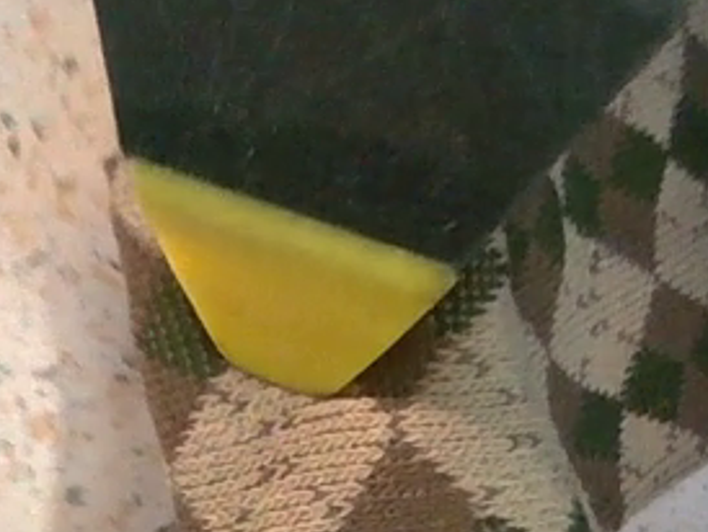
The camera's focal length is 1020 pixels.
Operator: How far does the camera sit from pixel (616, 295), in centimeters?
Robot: About 17.4 cm.
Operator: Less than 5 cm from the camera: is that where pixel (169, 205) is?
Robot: No.
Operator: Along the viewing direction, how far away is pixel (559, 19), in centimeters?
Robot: About 8.3 cm.
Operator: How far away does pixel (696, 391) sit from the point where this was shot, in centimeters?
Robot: About 18.0 cm.
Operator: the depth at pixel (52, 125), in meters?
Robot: About 0.143 m.
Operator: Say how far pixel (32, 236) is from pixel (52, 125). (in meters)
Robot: About 0.016 m.
